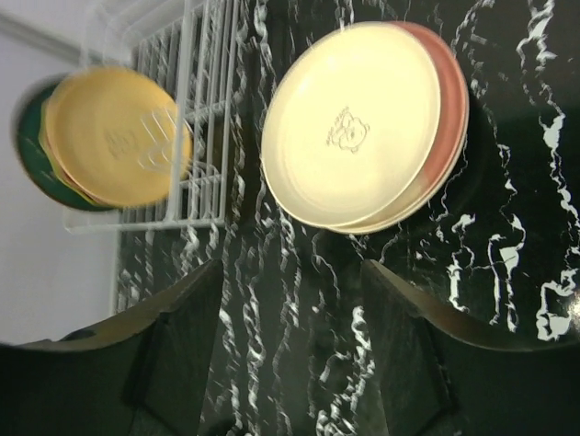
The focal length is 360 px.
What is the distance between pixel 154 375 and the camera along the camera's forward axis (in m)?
0.078

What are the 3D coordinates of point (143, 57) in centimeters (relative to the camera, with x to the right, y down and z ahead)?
(-30.0, -33.0, 74.1)

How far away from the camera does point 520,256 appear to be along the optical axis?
0.984 ft

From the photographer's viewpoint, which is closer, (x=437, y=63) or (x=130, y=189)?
(x=437, y=63)

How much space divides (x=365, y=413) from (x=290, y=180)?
25.8 cm

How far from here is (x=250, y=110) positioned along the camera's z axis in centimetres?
52.7

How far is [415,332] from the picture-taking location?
0.083m

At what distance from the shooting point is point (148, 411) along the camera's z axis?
0.075m

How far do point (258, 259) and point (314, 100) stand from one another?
217 mm

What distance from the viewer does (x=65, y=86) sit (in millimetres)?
492

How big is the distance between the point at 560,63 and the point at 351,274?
0.269 meters

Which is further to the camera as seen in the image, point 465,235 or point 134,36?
point 134,36

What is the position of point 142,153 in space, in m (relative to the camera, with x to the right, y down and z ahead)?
(-0.230, -0.100, 0.560)

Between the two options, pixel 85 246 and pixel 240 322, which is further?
pixel 85 246

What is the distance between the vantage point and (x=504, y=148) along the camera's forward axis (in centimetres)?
31.7

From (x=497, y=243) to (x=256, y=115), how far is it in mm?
352

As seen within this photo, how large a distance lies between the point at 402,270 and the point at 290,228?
0.153 meters

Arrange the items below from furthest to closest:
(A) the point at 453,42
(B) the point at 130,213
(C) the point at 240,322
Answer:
(B) the point at 130,213 → (C) the point at 240,322 → (A) the point at 453,42

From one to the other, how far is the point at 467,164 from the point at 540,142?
6.0 centimetres

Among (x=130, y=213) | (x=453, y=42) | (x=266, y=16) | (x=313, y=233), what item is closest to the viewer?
(x=453, y=42)

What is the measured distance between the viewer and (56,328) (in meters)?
0.700

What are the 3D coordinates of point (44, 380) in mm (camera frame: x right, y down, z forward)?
(-33, 22, 48)

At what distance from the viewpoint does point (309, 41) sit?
18.60 inches
